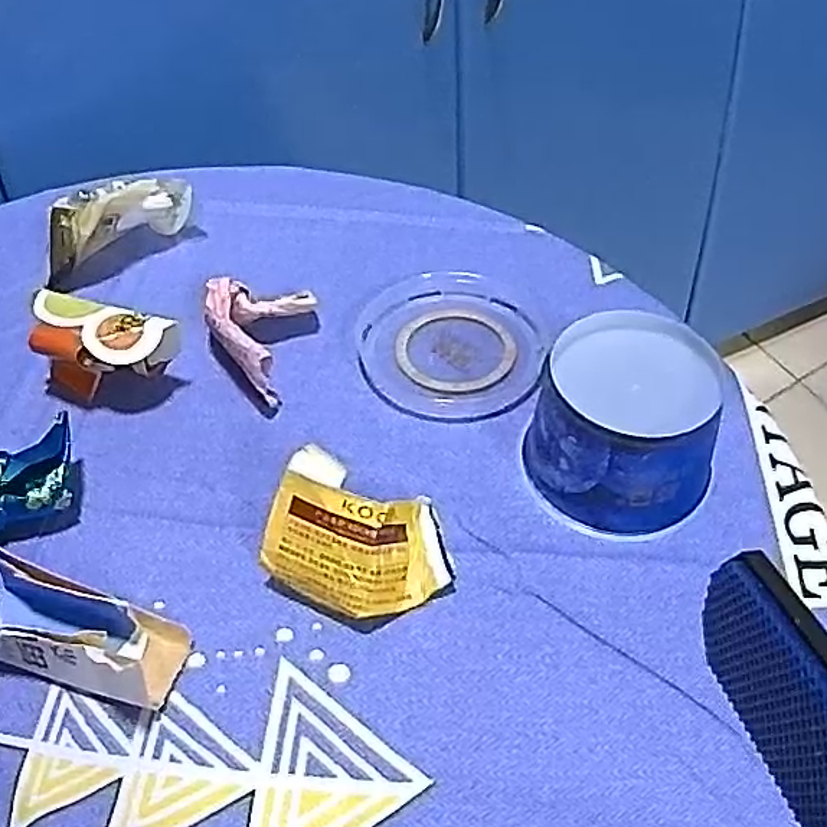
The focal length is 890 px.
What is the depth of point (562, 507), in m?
0.33
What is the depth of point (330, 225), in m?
0.49
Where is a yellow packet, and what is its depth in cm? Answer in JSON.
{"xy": [359, 542], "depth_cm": 29.4}
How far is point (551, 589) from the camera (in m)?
0.31
